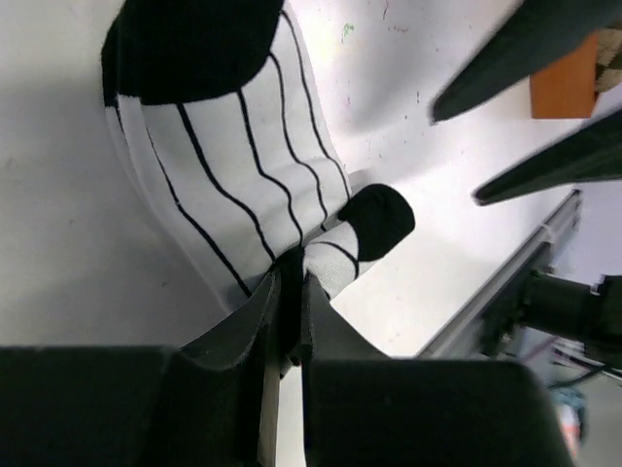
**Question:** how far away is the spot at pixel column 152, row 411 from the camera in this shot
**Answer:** 31 mm.

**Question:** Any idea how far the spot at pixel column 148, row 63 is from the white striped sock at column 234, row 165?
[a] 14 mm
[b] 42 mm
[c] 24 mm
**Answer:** [b]

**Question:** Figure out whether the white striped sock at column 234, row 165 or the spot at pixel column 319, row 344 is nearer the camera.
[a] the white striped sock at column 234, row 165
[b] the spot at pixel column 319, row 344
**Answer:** [b]

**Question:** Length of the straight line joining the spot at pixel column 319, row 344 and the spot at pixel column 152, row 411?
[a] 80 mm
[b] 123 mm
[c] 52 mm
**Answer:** [c]

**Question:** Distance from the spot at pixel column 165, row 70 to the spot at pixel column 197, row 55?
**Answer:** 12 mm.

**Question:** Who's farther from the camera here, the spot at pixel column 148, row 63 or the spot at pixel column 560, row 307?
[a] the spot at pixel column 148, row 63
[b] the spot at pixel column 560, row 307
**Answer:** [b]

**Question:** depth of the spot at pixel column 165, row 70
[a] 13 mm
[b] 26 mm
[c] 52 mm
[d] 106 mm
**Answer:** [d]

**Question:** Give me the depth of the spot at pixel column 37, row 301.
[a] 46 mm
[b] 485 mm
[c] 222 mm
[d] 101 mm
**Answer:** [d]

